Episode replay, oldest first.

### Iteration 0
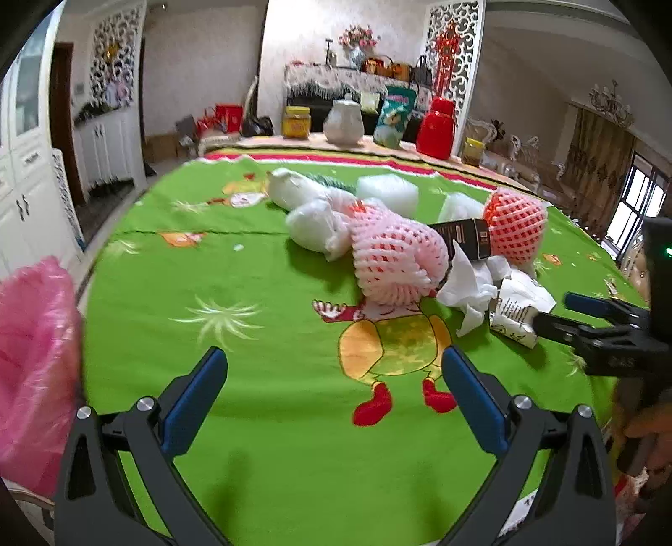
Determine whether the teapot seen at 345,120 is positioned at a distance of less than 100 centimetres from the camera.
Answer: Yes
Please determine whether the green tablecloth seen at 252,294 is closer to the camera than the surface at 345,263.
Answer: Yes

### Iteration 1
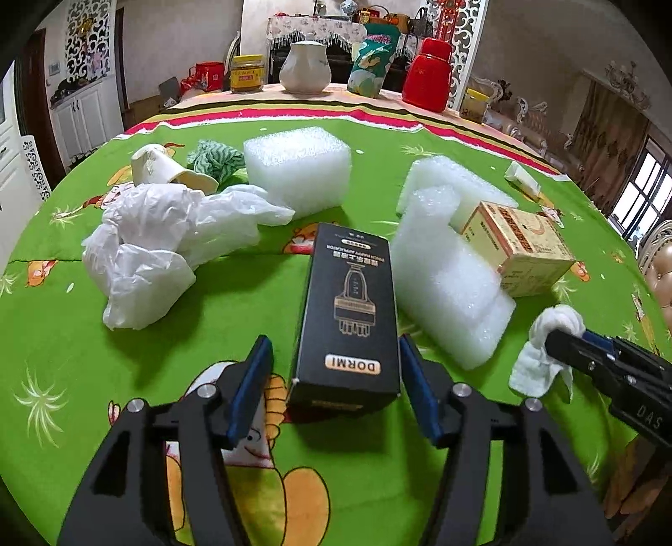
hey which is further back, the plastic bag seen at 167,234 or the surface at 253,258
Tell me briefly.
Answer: Farther: the surface at 253,258
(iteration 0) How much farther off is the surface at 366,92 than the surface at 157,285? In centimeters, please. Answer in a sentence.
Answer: My estimate is 182.3 centimetres.
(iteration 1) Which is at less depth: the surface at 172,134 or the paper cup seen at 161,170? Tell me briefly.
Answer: Should be the paper cup seen at 161,170.
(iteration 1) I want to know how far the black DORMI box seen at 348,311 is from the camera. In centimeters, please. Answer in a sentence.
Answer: It's about 10.1 centimetres away.
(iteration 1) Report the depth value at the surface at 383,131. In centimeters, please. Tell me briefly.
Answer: Close to 37.3 centimetres.
